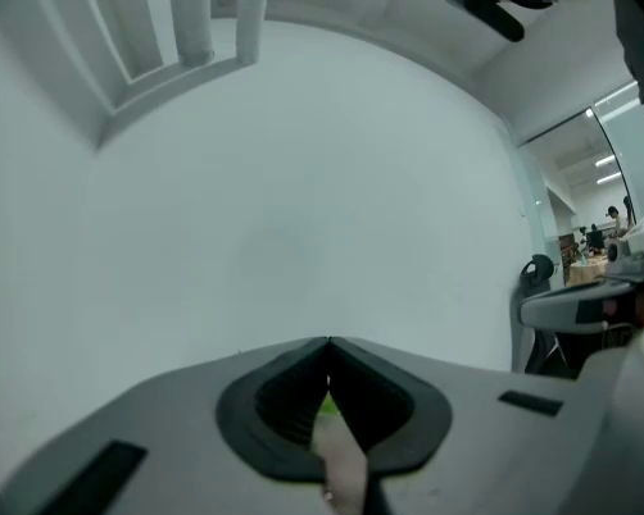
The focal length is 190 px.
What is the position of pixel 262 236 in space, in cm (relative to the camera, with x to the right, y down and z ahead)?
(-14.8, -5.2, 46.4)

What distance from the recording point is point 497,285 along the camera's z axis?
0.786 metres

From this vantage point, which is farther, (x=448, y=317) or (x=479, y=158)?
(x=479, y=158)

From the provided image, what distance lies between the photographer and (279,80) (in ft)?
1.838

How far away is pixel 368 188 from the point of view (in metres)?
0.591

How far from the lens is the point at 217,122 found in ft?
1.529

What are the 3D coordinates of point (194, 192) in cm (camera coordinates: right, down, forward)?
(-32.4, -16.0, 42.2)

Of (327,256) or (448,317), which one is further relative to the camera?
(448,317)

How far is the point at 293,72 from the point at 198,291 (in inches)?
34.21

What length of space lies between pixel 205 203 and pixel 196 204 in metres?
0.023

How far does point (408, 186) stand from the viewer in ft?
2.140

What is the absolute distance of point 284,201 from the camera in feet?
1.628

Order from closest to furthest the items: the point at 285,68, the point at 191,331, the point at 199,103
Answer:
the point at 191,331, the point at 199,103, the point at 285,68

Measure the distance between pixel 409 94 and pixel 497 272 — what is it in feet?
3.491

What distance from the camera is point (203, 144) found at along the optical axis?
0.444 m

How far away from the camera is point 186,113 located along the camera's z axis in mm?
436

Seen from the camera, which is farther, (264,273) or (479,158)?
(479,158)

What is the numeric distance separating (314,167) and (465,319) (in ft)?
2.677

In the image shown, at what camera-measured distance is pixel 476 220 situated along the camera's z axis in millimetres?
777

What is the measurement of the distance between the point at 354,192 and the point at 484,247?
73.6 centimetres

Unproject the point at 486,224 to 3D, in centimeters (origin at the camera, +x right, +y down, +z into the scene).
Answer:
(85.5, -15.8, 81.0)

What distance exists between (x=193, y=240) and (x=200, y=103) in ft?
1.533

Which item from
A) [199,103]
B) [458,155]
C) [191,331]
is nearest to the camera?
[191,331]
